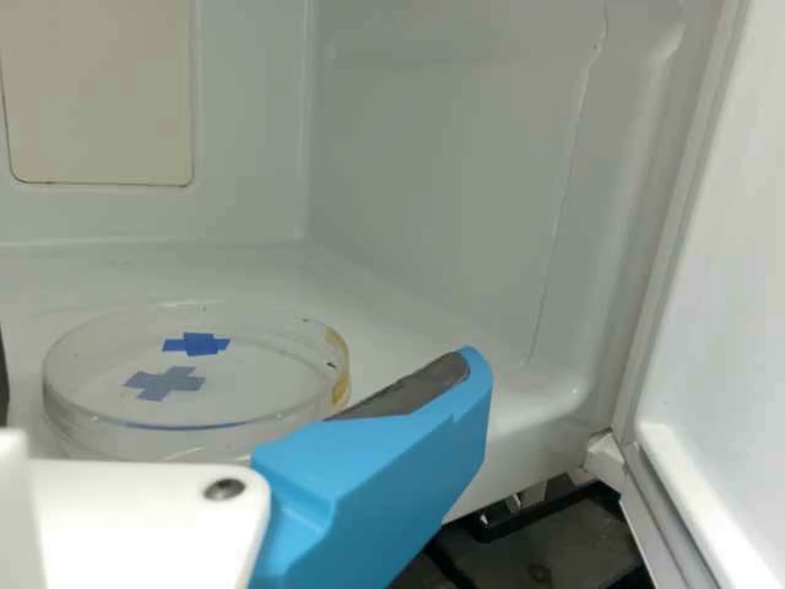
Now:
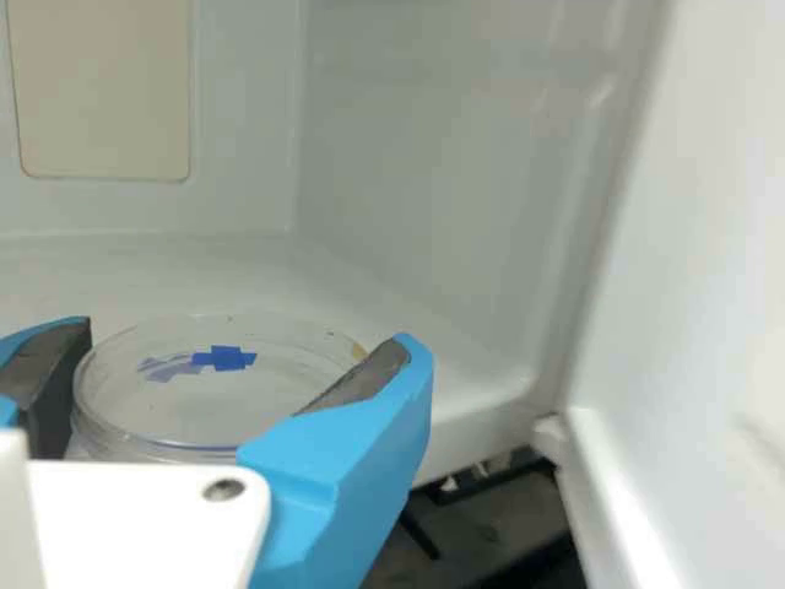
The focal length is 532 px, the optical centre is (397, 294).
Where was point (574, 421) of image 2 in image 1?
[645, 438]
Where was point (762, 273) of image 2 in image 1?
out of view
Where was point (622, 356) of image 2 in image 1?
[707, 358]
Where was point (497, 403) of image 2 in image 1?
[545, 418]
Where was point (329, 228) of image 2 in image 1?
[341, 233]
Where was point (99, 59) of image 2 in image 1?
[94, 53]
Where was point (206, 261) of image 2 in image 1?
[209, 269]
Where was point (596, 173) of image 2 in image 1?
[659, 145]
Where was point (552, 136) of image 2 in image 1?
[602, 107]
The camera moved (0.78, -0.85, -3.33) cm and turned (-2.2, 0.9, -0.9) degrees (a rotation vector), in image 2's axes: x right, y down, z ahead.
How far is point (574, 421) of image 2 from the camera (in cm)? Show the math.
In image 1: (645, 438)
Lens distortion: small
Corrected for the turn = (645, 438) rotated by (2.2, -0.9, 0.9) degrees = (630, 419)
Parallax in x = 630 - 574 = 56 px
Pixels from centre = 630 - 397 = 233 px
Depth = (focal length · move right - pixels from centre · move ahead) / parallax = (532 · 0.78 - 233 · (-3.33)) / 56 = (414.96 - (-775.89)) / 56 = 1190.85 / 56 = 21.3 cm
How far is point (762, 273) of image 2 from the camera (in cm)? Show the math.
In image 1: out of view, so can't triangulate
Estimated depth ≈ 13.3 cm
